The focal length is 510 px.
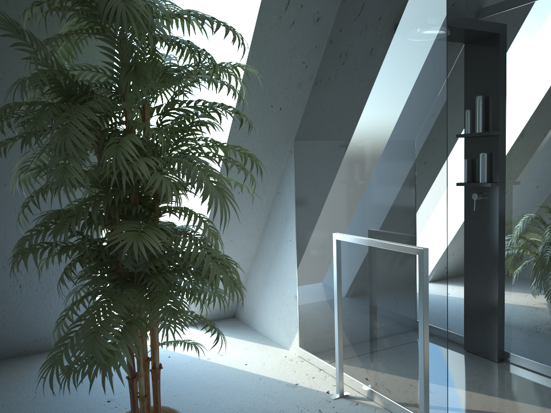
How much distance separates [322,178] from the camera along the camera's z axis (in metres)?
2.87

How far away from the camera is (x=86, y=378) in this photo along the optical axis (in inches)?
117

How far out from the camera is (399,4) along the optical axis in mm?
2252

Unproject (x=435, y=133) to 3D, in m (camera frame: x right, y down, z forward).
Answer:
(0.66, -0.30, 2.11)

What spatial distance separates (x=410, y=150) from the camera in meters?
2.25

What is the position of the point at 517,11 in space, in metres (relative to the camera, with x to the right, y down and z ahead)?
(1.35, -1.09, 2.85)

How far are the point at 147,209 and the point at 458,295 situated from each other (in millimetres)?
2366

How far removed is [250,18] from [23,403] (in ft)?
7.66

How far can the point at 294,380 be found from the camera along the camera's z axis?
9.42 feet

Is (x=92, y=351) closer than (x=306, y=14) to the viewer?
Yes

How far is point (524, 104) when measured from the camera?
112 inches

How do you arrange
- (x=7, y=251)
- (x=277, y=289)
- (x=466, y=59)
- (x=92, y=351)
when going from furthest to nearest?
(x=277, y=289), (x=466, y=59), (x=7, y=251), (x=92, y=351)

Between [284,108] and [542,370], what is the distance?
2.08 metres

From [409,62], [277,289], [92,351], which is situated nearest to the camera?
[92,351]

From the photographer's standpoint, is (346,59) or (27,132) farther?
(346,59)

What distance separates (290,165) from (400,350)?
132cm

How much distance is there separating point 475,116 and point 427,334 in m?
1.51

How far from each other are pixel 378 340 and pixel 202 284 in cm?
124

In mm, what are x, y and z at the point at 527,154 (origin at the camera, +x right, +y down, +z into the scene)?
(1409, -290, 2853)

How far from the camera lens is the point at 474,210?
3062 mm

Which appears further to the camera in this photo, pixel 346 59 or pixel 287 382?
pixel 287 382

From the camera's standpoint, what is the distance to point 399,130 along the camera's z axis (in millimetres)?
2299

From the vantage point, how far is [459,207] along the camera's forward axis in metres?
3.29
